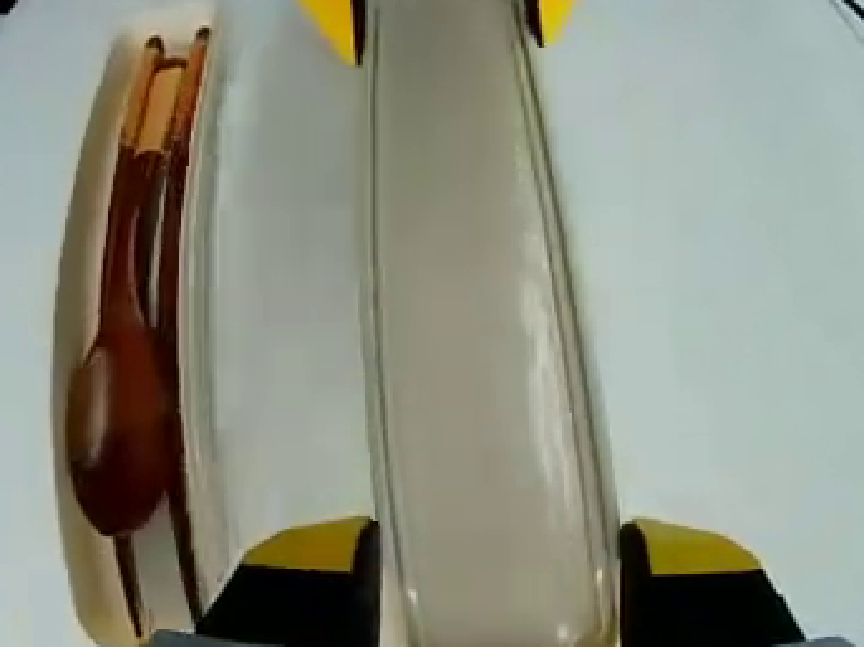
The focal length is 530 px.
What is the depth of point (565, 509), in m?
0.118
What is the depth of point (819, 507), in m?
0.167
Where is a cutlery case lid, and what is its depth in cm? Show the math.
Pixel: (487, 315)
Opposite edges: (373, 341), (574, 303)
Size in pixels = √((574 - 373)² + (341 - 303)²) = 205 px
True size ≈ 5.2 cm
Distance from the camera = focal length × true size / size in pixels = 530 × 5.2 / 205 = 13.4 cm
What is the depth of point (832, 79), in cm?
26.2
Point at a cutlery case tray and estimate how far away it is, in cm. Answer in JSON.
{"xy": [89, 514], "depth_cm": 10.3}
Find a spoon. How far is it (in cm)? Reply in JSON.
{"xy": [117, 386], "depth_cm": 12.1}
